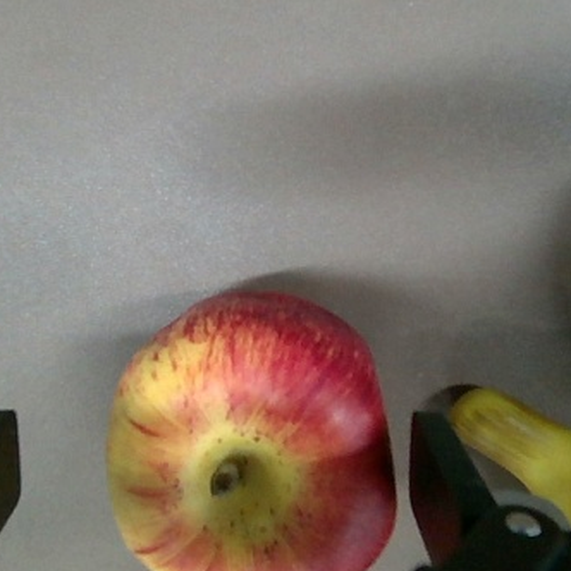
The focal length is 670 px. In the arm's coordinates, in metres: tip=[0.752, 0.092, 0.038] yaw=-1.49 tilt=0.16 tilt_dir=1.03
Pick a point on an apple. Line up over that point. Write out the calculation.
Apple: at (248, 456)
Spot straight below the gripper: (214, 448)
Offset right in the image ≈ 0.013 m
Offset up in the image ≈ 0.007 m
Image right, in the arm's axes = (cos(yaw), sin(yaw)) = (cos(-1.49), sin(-1.49)) = (0.081, -0.997)
Image up, in the arm's axes = (-sin(yaw), cos(yaw)) = (0.997, 0.081)
Move = offset right · image right + offset up · image up = 0.013 · (0.081, -0.997) + 0.007 · (0.997, 0.081) = (0.008, -0.012) m
Target = tip + move = (0.752, 0.092) + (0.008, -0.012) = (0.760, 0.080) m
Distance to move = √(0.008² + (-0.012)²) = 0.014 m
Lined up to begin with (within 0.02 m)? 0.014 < 0.02, so yes
